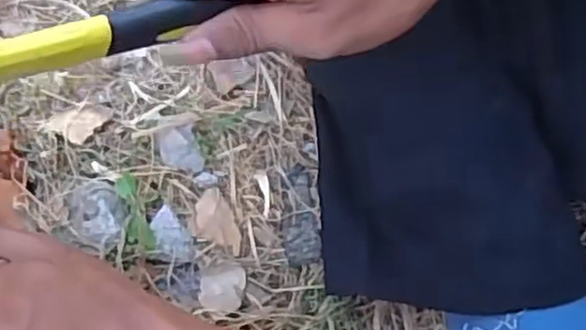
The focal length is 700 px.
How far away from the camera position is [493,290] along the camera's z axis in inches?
14.42

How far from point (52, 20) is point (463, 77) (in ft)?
0.829

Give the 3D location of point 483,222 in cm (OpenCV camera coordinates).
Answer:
(9.8, 3.0, 37.0)

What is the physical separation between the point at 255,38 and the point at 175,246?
6.07 inches

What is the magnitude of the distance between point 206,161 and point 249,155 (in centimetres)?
2.7

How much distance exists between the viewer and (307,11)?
0.879 feet

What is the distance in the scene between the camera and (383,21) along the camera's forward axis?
0.896 ft

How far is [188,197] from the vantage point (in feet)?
1.339

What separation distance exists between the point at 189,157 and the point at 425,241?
14.4 cm

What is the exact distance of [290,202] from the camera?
415 millimetres

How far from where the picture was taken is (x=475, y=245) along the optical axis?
0.370 metres

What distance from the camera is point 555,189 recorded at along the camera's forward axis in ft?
1.205

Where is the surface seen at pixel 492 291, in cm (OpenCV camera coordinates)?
(10.2, 6.5, 36.6)

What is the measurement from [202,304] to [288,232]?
64 mm

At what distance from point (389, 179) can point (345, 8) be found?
134mm

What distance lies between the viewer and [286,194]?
417mm

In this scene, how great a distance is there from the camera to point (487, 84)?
365mm

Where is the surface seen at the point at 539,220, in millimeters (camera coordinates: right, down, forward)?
(126, 28, 367)
